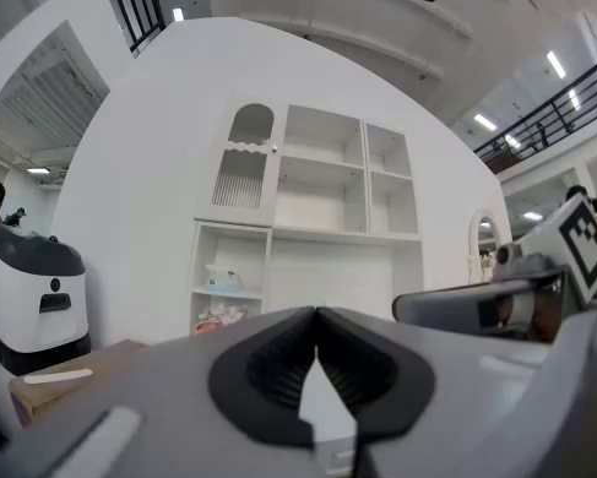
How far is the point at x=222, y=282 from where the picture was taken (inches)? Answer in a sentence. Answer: That's 26.0 in.
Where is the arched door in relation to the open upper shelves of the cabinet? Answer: The arched door is to the left of the open upper shelves.
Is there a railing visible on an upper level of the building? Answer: Yes, there is.
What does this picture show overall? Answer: A wide-angle view past a black gripper toward a white cabinet with open shelves against a white wall in a large indoor space.
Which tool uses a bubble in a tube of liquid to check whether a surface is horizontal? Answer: A spirit level
